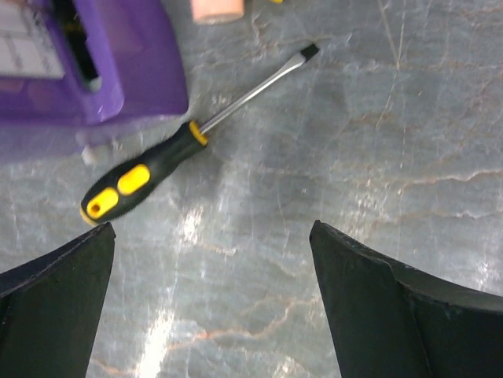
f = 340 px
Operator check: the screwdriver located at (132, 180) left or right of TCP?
left
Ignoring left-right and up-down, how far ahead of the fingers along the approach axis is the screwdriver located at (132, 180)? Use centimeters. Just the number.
4.1
